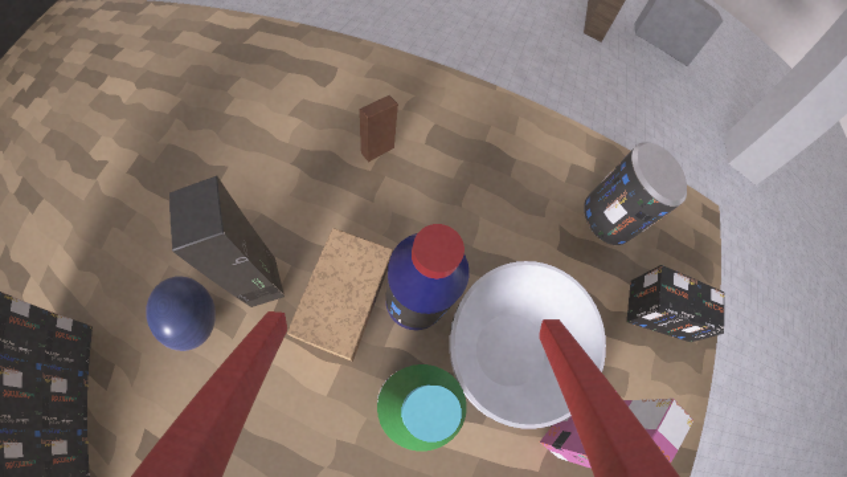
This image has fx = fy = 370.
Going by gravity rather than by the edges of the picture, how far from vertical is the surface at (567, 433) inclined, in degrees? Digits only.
0
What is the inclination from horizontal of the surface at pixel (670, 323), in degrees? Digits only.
90
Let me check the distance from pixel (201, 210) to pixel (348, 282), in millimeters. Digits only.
149
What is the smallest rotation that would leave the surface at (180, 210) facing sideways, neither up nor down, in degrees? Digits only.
90
